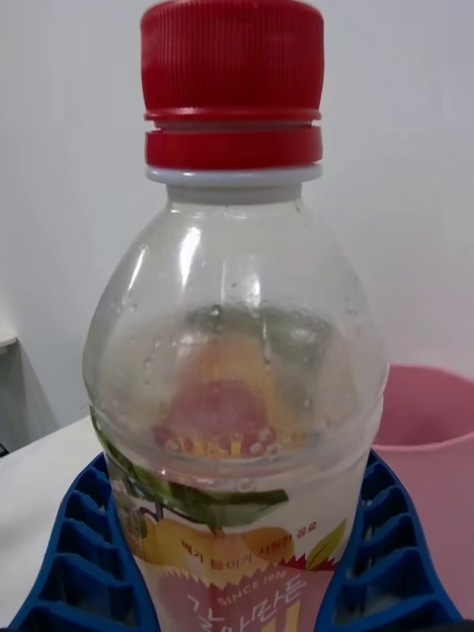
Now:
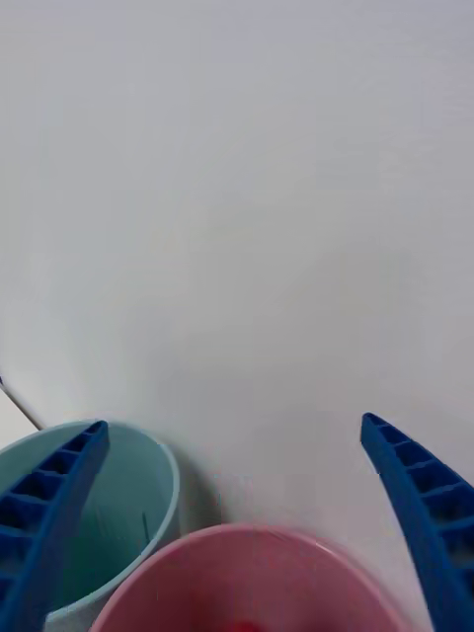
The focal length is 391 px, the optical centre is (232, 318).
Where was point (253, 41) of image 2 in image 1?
[334, 128]
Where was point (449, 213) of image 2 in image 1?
[431, 174]
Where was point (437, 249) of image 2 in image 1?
[430, 189]
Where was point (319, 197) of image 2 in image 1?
[375, 183]
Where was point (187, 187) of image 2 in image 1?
[302, 198]
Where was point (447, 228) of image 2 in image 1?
[432, 179]
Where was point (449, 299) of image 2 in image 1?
[440, 207]
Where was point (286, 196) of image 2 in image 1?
[359, 187]
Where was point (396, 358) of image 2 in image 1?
[424, 243]
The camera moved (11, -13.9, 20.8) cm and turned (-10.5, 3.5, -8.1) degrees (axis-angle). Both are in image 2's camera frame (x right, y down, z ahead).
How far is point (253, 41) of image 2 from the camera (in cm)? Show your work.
Match in image 1: (334, 128)
Lens distortion: too large to triangulate
Depth ≈ 17.4 cm
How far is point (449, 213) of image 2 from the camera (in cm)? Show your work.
Match in image 1: (431, 174)
Lens distortion: small
Without the rotation = (431, 174) rotated by (10.5, -3.5, 8.1) degrees = (441, 123)
Shift in y = 123 - 213 = -90 px
Pixels from centre = 123 - 318 = -195 px
Depth = (focal length * move down - pixels from centre * move ahead) / shift = (391 * (-13.9) - (-195) * 20.8) / (-90) = (-5434.9 - (-4056)) / (-90) = -1378.9 / (-90) = 15.3 cm
